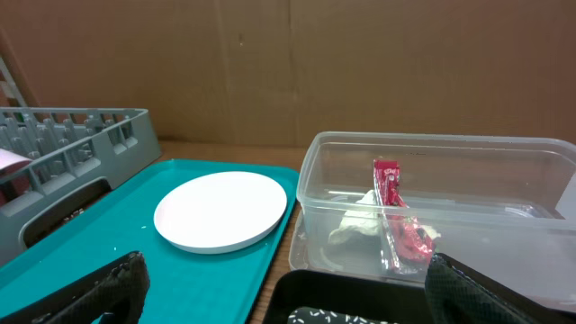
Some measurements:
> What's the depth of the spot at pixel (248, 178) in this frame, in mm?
478 millimeters
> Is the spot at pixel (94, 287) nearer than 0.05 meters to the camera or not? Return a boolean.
false
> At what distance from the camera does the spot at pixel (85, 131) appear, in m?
0.645 meters
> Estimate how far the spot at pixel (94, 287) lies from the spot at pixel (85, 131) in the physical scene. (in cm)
70.6 centimeters
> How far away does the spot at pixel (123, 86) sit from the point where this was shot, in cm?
69.2 centimeters
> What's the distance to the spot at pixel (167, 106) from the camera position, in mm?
684 millimeters
